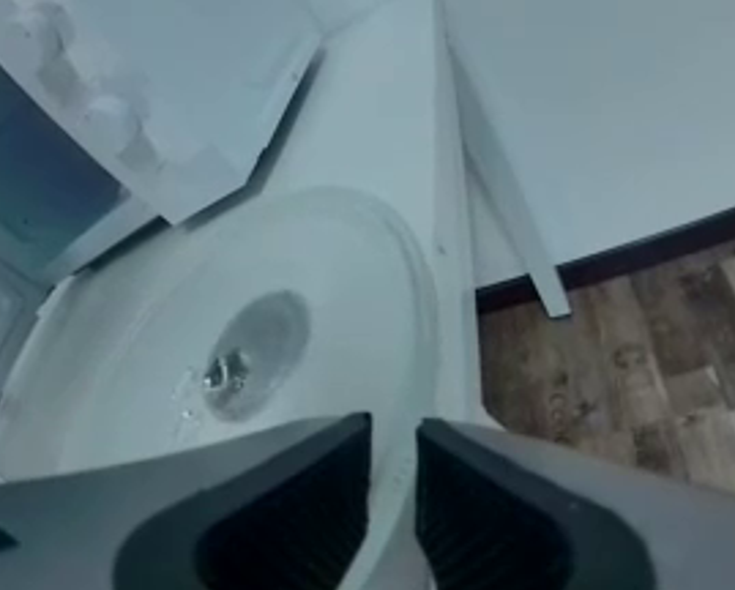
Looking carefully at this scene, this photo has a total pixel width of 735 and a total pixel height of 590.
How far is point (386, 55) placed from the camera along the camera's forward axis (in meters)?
0.337

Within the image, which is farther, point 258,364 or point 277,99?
point 277,99

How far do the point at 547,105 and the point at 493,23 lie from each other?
6.10 inches

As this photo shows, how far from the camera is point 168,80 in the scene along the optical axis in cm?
23.1

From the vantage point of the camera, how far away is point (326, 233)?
0.217 metres

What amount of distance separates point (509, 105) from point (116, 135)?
51.9 centimetres

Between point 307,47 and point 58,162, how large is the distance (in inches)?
17.53

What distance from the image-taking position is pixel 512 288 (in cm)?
88.5

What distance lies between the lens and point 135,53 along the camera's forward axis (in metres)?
0.211

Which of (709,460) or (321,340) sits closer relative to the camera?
(321,340)

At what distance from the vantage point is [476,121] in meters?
0.565

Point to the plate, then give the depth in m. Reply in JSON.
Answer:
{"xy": [233, 337], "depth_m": 0.208}

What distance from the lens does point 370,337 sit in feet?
0.527

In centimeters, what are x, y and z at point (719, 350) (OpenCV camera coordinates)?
(67.4, 13.8, 65.3)

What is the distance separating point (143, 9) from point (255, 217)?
0.163m

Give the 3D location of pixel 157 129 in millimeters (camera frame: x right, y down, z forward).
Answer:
(-144, -106, 248)

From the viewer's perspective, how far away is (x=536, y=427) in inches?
31.13

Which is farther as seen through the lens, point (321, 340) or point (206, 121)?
point (206, 121)
